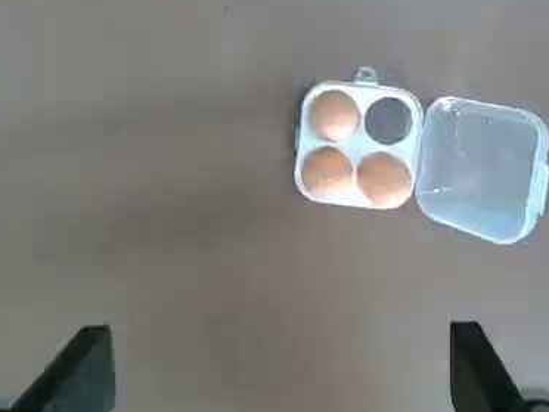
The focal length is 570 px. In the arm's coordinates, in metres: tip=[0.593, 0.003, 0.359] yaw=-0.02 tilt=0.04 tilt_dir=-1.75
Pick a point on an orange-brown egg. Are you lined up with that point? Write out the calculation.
Orange-brown egg: pixel (326, 167)
Going straight down, the gripper lands at: (310, 134)
Gap right in the picture: about 0.013 m
Gap up in the picture: about -0.026 m
Picture right, in the arm's axes = (cos(yaw), sin(yaw)) = (cos(-0.02), sin(-0.02)) = (1.000, -0.020)
Picture up, in the arm's axes = (-sin(yaw), cos(yaw)) = (0.020, 1.000)
Move = gap right * picture right + gap up * picture up = 0.013 * (1.000, -0.020) + (-0.026) * (0.020, 1.000) = (0.012, -0.026) m
Goal = tip + move = (0.593, 0.003) + (0.012, -0.026) = (0.605, -0.023) m
Length of the move = sqrt(0.012^2 + (-0.026)^2) = 0.029 m
Lined up (within 0.02 m)? 0.029 >= 0.02, so no
